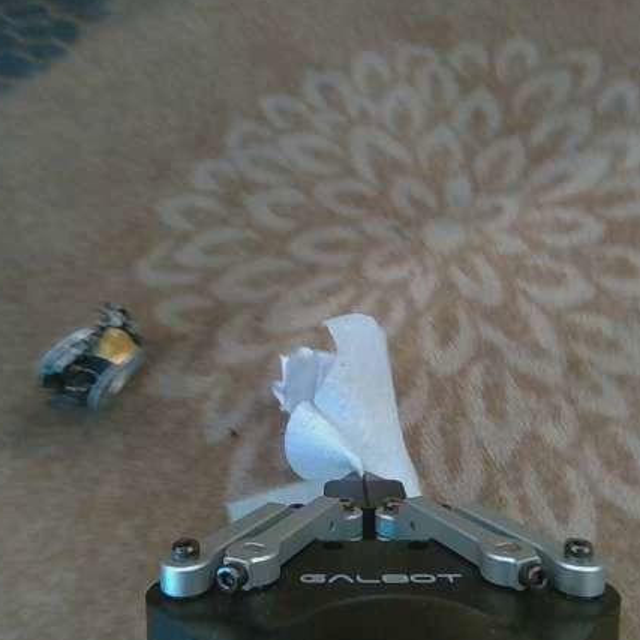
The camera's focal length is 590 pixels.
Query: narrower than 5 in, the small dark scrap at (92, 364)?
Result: yes
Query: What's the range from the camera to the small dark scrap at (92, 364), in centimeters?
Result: 35.2
